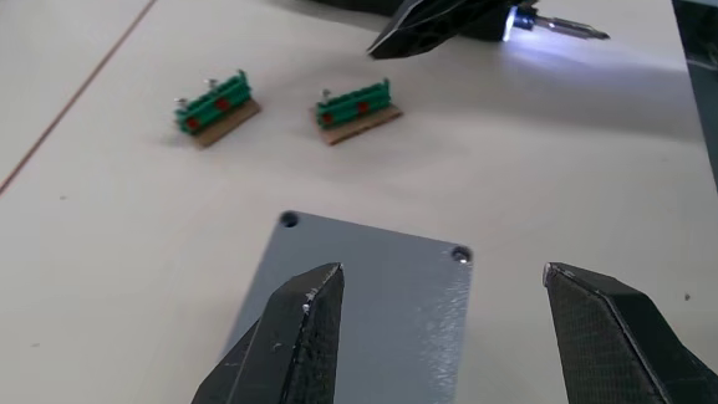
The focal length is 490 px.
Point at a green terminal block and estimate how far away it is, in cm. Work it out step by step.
Position in the image: (336, 111)
Edge pixels: (315, 118), (390, 93)
Apparent size = √((390 − 315)² + (118 − 93)²) = 79 px
Physical size ≈ 4.8 cm
Distance = focal length × physical size ÷ apparent size = 490 × 4.8 ÷ 79 = 29.8 cm
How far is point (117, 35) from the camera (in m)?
0.333
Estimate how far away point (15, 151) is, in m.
0.271
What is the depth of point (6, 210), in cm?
24.9
